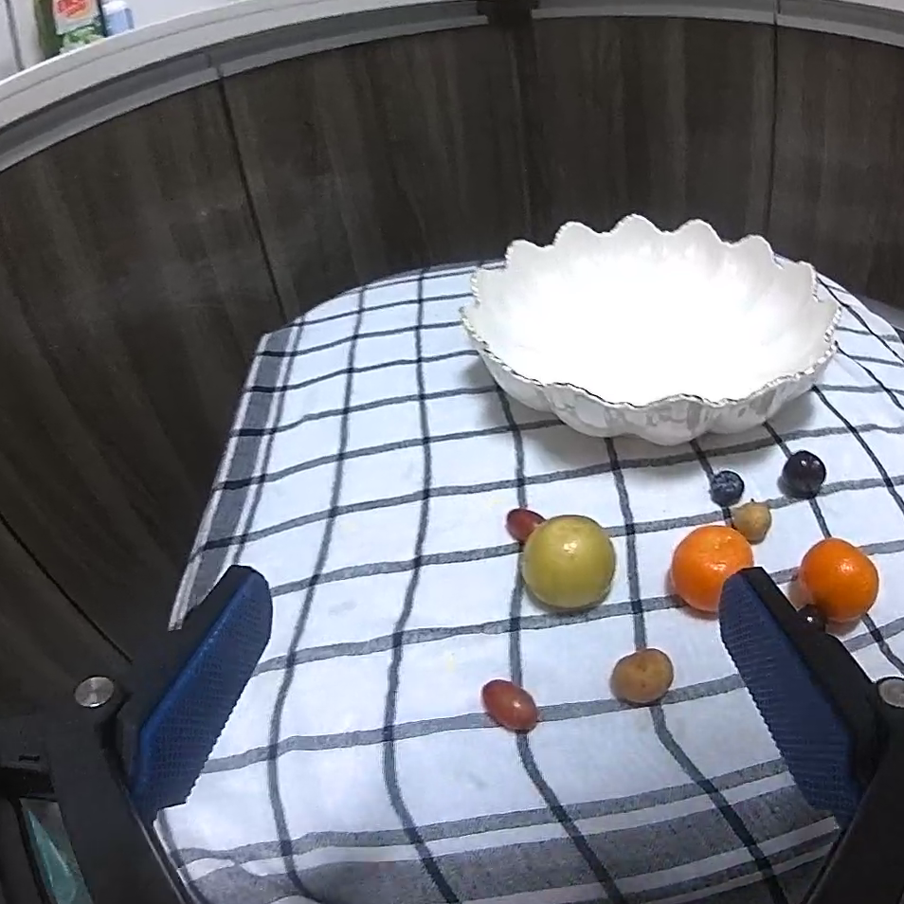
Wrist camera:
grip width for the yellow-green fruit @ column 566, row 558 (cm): 4.7
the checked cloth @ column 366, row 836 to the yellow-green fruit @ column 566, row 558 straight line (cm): 16.2
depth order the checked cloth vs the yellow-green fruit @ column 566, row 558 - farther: yellow-green fruit
